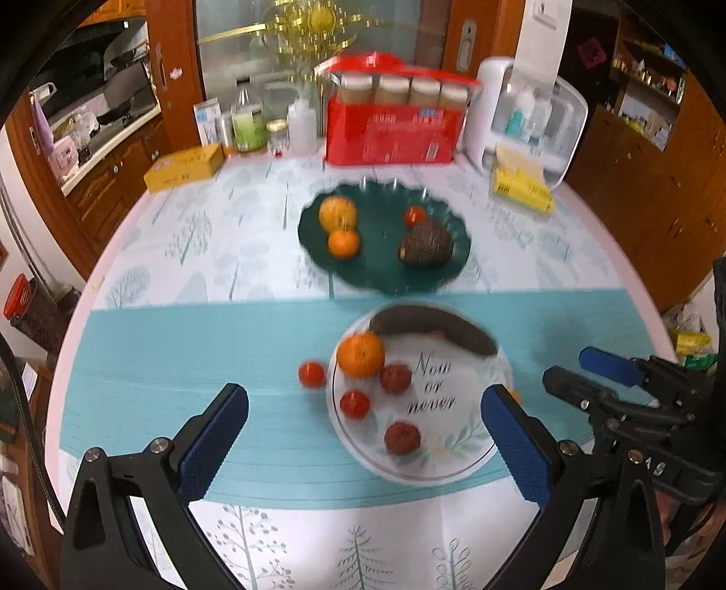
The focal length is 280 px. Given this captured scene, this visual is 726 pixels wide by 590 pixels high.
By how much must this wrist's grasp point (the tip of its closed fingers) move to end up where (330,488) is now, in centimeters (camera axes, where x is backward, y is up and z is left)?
(-8.0, -12.7, 2.8)

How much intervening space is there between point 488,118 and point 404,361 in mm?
518

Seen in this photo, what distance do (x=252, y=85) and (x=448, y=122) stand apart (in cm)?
42.1

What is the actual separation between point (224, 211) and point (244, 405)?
424 millimetres

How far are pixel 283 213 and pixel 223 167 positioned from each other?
277 mm

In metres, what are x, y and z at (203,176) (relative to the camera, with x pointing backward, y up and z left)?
(-0.485, 0.283, 0.341)

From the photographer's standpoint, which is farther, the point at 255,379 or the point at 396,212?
the point at 396,212

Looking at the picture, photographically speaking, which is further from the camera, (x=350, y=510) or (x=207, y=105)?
(x=207, y=105)

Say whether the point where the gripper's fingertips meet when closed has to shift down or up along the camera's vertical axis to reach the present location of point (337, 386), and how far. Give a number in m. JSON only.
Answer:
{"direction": "down", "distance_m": 0.043}

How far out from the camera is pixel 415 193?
17.09 inches

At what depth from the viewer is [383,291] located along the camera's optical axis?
1.012 ft

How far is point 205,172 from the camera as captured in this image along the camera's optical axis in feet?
1.568

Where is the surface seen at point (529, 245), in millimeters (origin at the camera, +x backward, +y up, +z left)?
(-417, 108, -293)

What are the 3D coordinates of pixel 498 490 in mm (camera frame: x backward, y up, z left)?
(-208, -181, -135)

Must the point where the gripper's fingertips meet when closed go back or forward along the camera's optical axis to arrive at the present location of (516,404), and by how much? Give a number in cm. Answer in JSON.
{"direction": "back", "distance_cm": 4.3}

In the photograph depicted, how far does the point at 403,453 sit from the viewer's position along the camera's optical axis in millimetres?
216

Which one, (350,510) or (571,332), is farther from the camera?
(571,332)

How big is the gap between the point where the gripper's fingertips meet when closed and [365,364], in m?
0.121

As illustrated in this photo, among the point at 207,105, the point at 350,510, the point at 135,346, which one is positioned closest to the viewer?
the point at 350,510

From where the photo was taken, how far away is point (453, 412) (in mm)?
257

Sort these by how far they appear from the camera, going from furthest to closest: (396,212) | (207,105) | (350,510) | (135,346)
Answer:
(207,105), (396,212), (135,346), (350,510)

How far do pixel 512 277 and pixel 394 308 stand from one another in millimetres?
208

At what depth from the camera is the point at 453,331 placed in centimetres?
28.1

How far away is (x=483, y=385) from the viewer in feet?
0.899

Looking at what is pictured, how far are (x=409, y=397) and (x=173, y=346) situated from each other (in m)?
0.276

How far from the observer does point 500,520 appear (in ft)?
0.618

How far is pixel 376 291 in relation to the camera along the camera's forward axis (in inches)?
13.28
